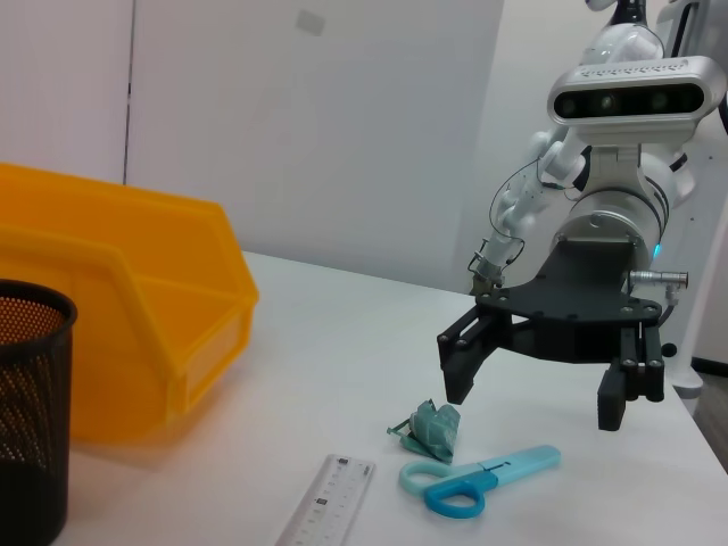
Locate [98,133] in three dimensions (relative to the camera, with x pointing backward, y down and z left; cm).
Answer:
(-75.1, -15.3, 27.7)

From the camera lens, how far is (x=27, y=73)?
23.88 inches

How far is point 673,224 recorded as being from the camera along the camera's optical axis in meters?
1.88

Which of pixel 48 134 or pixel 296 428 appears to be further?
pixel 48 134

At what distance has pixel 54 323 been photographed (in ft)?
1.05

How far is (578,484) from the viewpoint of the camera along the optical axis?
1.406 feet

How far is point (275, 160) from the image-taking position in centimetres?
80.0

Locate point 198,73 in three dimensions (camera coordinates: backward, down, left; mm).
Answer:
(-783, -228, 177)

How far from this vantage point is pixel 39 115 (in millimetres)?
636

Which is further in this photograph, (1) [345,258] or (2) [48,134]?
(1) [345,258]

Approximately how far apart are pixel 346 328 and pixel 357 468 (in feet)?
0.73

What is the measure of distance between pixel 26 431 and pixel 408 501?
20.1 centimetres

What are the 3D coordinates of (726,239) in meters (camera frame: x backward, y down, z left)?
(-2.612, -0.137, -1.379)

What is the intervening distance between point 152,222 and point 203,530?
8.60 inches

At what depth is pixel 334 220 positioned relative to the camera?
2.660 ft

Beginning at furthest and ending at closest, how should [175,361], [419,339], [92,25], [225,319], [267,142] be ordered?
[267,142]
[92,25]
[419,339]
[225,319]
[175,361]

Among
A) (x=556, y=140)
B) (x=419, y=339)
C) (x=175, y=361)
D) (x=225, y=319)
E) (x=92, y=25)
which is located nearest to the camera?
(x=175, y=361)

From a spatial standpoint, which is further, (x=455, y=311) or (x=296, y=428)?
(x=455, y=311)

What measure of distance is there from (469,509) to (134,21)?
2.122ft

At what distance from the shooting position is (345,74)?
766 mm

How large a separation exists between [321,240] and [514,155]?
184.9 cm

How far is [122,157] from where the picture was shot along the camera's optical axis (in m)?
0.81

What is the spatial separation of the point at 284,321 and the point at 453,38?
36.3cm
